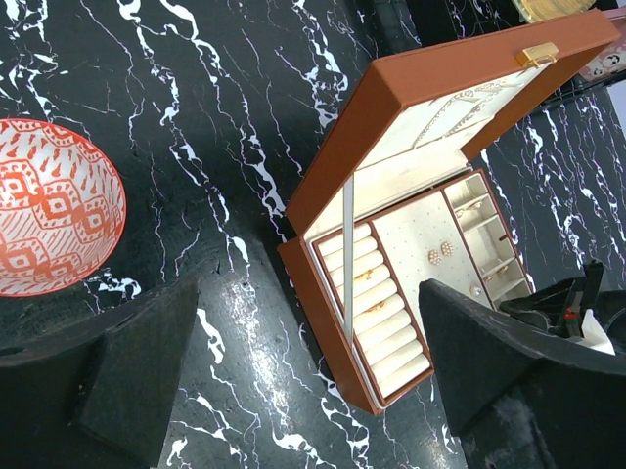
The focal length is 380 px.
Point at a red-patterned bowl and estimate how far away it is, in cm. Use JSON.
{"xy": [62, 191], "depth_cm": 29.3}
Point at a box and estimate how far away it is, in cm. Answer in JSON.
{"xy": [389, 210], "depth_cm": 36.3}
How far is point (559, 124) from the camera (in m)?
0.618
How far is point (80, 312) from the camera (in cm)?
29.8
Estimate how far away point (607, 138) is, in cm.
67.8
